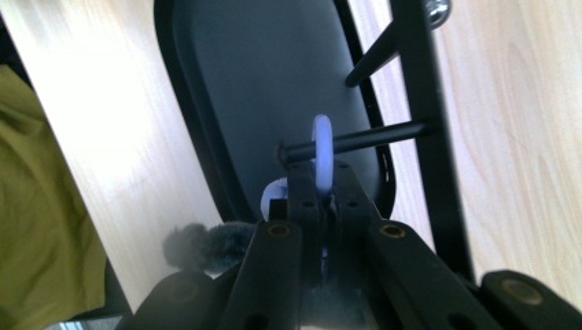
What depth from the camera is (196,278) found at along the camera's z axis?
6.7 cm

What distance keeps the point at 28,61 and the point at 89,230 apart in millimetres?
198

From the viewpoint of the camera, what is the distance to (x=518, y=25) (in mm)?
243

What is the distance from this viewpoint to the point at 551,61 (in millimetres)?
245

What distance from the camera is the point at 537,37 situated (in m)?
0.243

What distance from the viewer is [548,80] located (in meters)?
0.247

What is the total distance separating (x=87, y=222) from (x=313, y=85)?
1.048 ft

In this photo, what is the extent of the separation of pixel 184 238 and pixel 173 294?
0.255m

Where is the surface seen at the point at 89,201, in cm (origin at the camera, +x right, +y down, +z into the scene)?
(-20.4, 3.7, 30.2)

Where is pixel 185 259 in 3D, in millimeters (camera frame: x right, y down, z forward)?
(-107, 96, 303)

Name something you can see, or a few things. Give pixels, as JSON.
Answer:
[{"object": "peg", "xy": [371, 139]}]

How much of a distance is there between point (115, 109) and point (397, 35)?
0.908 feet

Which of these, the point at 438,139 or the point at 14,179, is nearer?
the point at 438,139

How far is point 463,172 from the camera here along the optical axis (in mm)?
265

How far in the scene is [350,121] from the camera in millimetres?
261

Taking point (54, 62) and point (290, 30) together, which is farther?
point (54, 62)

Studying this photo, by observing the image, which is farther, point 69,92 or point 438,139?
point 69,92

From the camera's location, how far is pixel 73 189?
0.350 meters
